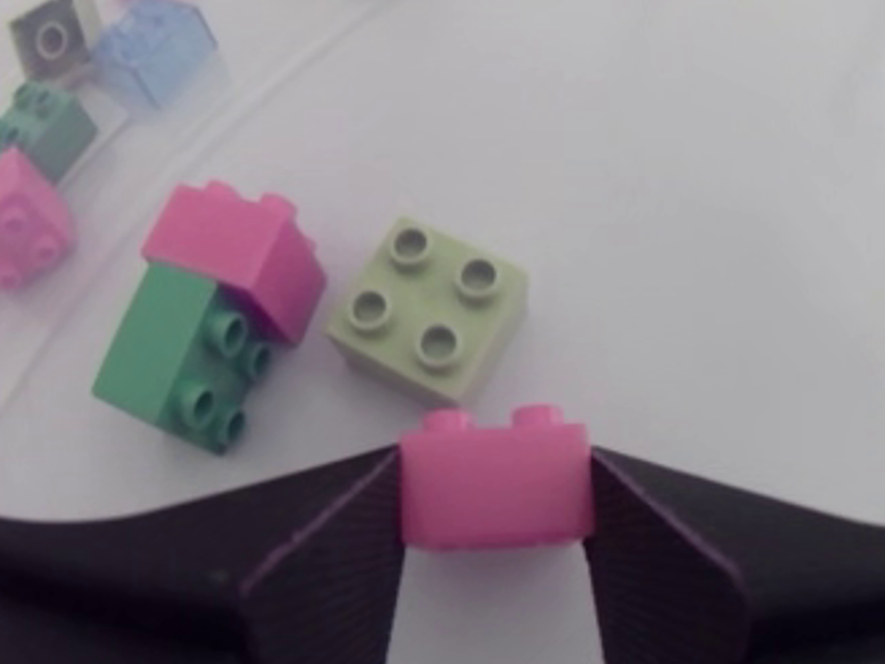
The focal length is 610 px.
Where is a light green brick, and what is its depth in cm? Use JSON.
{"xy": [433, 309], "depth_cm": 12.3}
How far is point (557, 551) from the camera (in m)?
0.12
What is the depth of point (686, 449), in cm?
12.8
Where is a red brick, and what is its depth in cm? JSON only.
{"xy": [495, 479], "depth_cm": 9.5}
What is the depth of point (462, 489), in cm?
9.4
